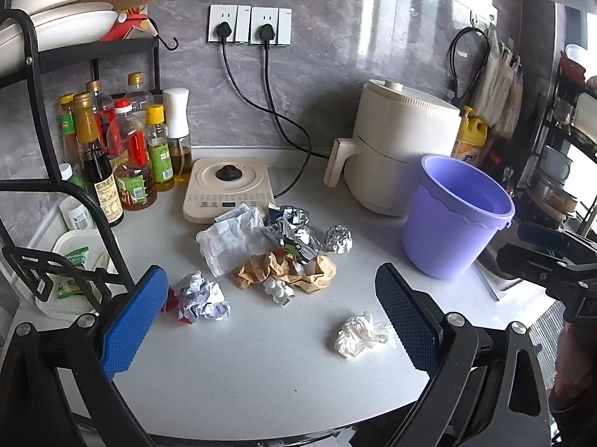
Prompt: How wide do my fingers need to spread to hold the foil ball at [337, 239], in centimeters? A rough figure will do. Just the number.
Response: 5

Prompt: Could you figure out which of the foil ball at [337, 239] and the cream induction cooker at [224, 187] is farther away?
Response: cream induction cooker

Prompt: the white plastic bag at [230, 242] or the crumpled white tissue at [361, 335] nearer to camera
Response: crumpled white tissue

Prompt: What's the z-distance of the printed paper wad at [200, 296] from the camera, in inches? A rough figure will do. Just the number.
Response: 11

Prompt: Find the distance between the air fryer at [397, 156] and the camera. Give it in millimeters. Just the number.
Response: 436

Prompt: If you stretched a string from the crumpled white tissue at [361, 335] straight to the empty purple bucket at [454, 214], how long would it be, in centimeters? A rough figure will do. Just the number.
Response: 21

